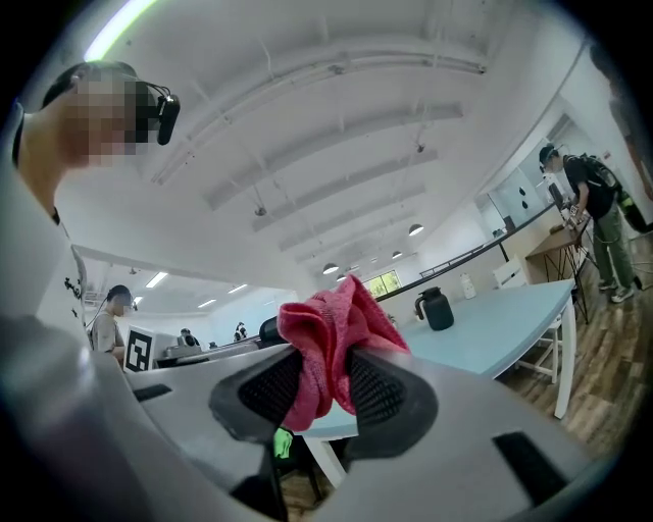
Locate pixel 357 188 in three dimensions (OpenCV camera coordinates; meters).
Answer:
(0.851, -2.119, 3.844)

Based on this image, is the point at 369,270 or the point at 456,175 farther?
the point at 369,270

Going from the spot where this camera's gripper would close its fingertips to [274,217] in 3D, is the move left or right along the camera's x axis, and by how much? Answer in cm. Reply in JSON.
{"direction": "left", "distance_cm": 129.3}

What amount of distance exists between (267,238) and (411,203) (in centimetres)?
522.4

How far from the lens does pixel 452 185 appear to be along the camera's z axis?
3377mm

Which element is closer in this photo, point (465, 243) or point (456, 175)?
point (456, 175)

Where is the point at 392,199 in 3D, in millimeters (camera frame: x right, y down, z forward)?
(2228, -2261, 4697)

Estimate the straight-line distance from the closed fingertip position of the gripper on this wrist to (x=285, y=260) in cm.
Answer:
588.1

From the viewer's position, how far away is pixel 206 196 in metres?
2.243

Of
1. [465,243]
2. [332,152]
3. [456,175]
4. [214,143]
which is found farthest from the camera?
[465,243]

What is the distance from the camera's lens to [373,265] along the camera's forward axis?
7047mm

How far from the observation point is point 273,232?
14.345 feet

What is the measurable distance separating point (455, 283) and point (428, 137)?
150.04 inches

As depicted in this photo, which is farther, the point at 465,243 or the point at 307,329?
the point at 465,243

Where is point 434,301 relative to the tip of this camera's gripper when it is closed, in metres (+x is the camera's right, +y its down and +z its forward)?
(0.549, 0.123, 0.562)

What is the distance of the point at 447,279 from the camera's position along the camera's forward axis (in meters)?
0.991

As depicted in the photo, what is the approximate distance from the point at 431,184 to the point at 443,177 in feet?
2.225

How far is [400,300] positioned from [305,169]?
9.818ft

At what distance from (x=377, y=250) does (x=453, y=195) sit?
3.982 metres

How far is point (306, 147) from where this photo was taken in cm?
221.7

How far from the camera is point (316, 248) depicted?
19.945ft

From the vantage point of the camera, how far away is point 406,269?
22.138ft

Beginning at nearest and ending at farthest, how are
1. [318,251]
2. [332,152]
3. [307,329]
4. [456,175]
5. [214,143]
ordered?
[307,329] < [214,143] < [332,152] < [456,175] < [318,251]

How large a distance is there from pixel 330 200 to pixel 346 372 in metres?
4.303

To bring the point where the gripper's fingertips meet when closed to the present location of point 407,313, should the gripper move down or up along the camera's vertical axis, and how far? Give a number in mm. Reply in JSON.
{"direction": "down", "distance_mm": 290}

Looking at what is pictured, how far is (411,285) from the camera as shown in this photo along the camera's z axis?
3.502 feet

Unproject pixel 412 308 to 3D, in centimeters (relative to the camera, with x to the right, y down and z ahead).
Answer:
(62.9, 30.7, 101.0)
